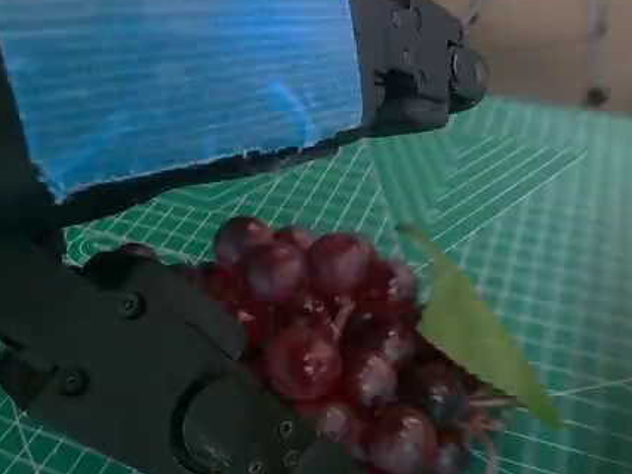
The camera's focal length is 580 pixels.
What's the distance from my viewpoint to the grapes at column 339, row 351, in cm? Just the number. 15.2
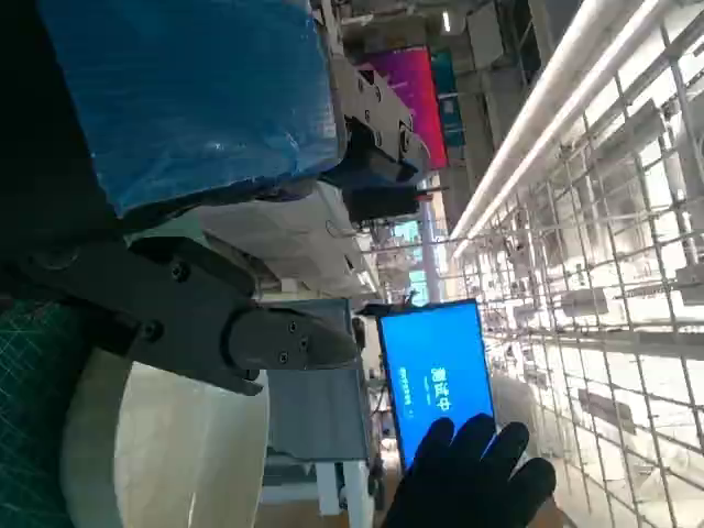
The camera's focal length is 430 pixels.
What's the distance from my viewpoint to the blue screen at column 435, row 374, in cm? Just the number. 145.3
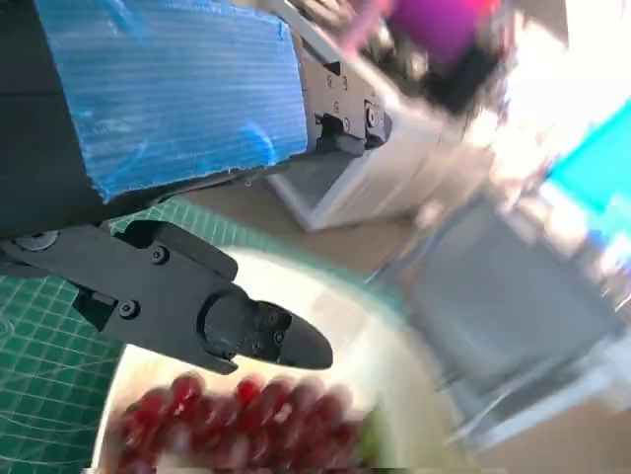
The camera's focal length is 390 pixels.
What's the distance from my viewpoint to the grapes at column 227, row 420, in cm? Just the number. 20.3
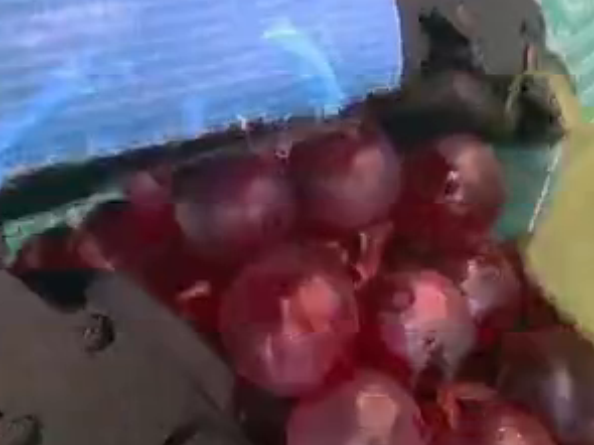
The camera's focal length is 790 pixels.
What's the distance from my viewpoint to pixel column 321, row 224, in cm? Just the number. 10.8
